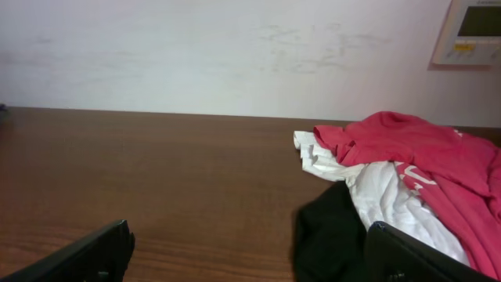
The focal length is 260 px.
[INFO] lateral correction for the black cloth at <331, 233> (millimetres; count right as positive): +92
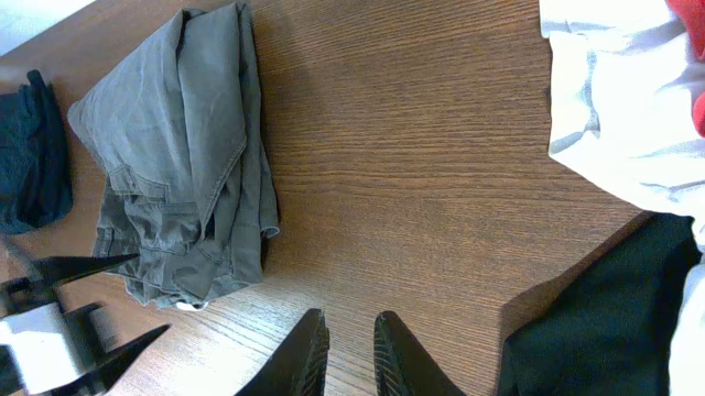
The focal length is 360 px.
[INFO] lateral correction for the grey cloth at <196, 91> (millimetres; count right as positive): -133
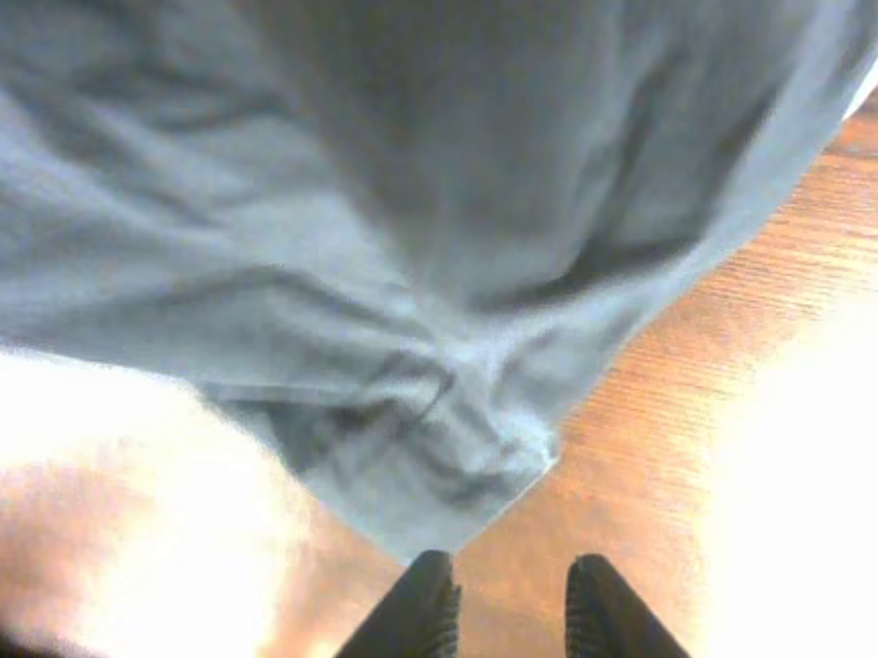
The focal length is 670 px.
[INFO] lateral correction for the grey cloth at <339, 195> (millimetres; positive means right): -52
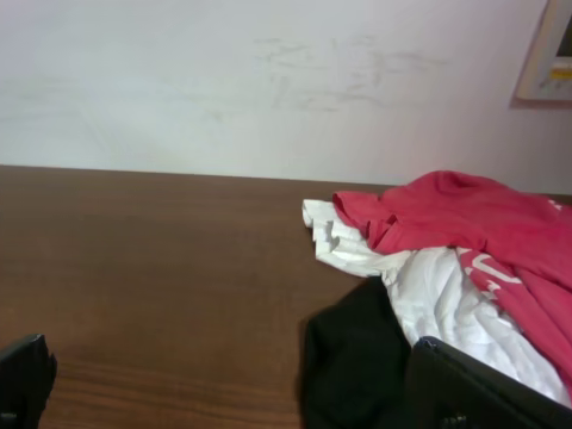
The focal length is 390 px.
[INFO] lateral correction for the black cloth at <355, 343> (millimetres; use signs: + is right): +95
